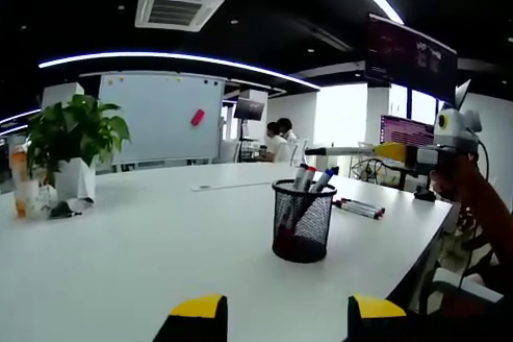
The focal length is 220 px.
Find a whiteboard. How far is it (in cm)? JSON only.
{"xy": [159, 104], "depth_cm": 116.1}
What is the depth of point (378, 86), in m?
4.531
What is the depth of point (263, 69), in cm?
435.4
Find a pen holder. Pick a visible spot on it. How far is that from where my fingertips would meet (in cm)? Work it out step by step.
Where the fingertips would meet: at (277, 286), depth ≈ 12.4 cm
Pen holder: at (301, 230), depth ≈ 28.5 cm
Forward = object depth - fingertip depth = 28.5 - 12.4 = 16.1 cm
Right of the fingertips ≈ 2.8 cm
Down from the fingertips ≈ -1.3 cm
Distance = sqrt(forward^2 + right^2 + down^2) = sqrt(16.1^2 + 2.8^2 + (-1.3)^2) = 16.4 cm
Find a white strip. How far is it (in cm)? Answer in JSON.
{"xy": [252, 68], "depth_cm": 422.4}
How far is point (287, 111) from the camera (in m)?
6.282
